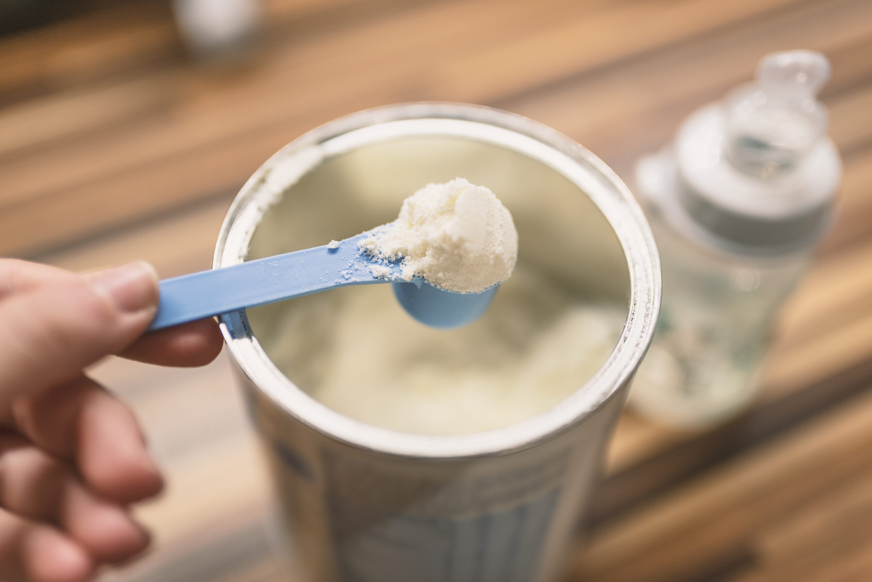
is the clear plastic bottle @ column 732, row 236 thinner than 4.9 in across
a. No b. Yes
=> b. Yes
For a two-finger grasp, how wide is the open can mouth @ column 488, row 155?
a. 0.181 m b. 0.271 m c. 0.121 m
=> c. 0.121 m
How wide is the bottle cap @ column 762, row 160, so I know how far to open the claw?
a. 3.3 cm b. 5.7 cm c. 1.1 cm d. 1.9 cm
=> b. 5.7 cm
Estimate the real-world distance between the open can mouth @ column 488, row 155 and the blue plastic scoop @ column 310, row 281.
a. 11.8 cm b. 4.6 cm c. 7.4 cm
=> c. 7.4 cm
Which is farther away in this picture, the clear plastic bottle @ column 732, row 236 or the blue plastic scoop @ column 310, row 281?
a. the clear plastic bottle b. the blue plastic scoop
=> a. the clear plastic bottle
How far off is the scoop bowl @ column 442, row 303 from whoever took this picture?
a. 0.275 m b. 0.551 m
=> a. 0.275 m
